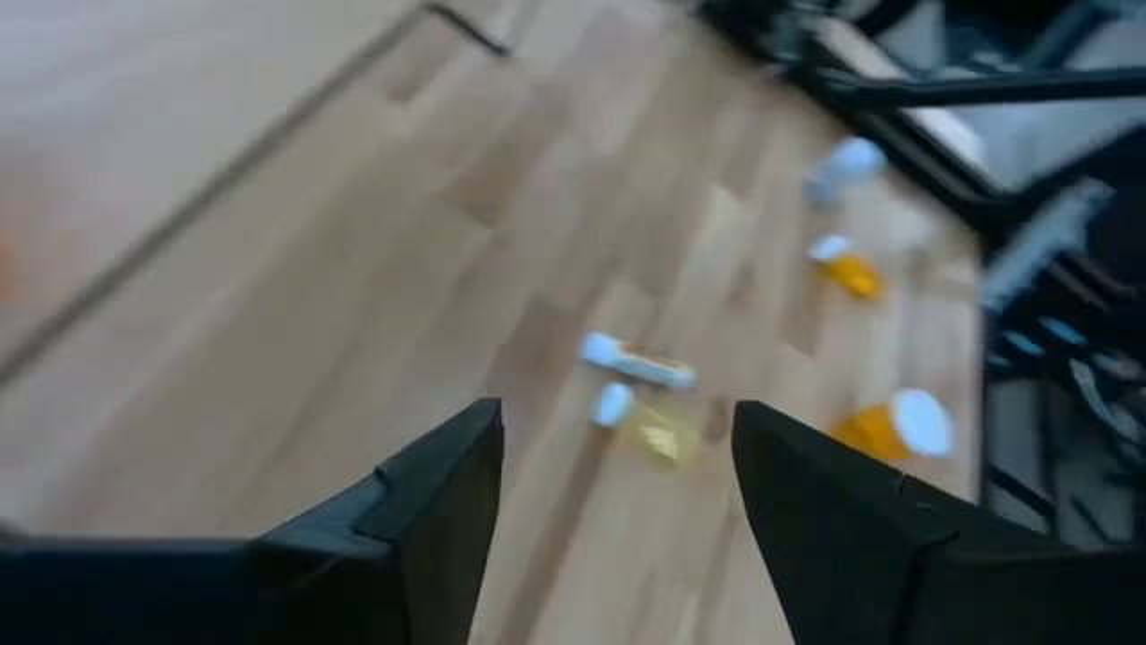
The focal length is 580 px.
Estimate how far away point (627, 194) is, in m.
0.439
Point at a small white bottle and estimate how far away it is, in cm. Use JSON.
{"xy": [856, 160], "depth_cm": 49.7}
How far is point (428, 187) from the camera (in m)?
0.367
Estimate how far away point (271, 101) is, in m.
0.342
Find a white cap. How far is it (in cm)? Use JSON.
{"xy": [924, 427], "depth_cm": 38.6}
